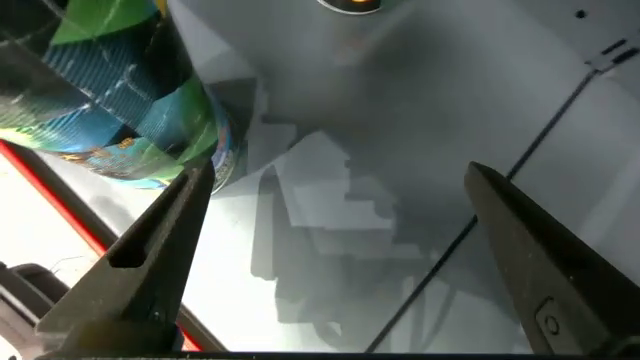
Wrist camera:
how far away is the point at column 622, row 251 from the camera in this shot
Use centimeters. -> About 21.5 centimeters
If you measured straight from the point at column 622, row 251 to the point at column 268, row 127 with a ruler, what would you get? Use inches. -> About 9.7 inches
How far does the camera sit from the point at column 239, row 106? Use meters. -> About 0.209 meters
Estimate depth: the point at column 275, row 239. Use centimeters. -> About 19.6 centimeters
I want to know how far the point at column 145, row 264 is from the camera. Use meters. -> About 0.075 meters
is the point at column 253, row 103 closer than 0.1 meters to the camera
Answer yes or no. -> No
